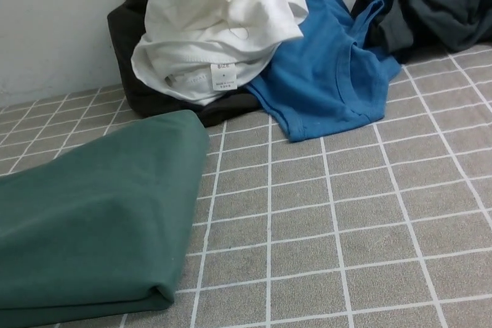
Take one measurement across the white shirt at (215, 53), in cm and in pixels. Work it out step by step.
Actual span ≈ 15.6 cm
Opposite edges: (133, 53), (273, 53)
Span in pixels = 273 − 133 = 140 px
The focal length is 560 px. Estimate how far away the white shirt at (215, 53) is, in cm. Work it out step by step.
Distance = focal length × actual span / span in pixels = 560 × 15.6 / 140 = 62.4 cm
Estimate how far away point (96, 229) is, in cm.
38.5
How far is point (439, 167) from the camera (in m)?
0.42
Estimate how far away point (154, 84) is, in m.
0.61
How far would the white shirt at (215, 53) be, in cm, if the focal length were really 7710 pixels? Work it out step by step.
Distance = focal length × actual span / span in pixels = 7710 × 15.6 / 140 = 859.1 cm
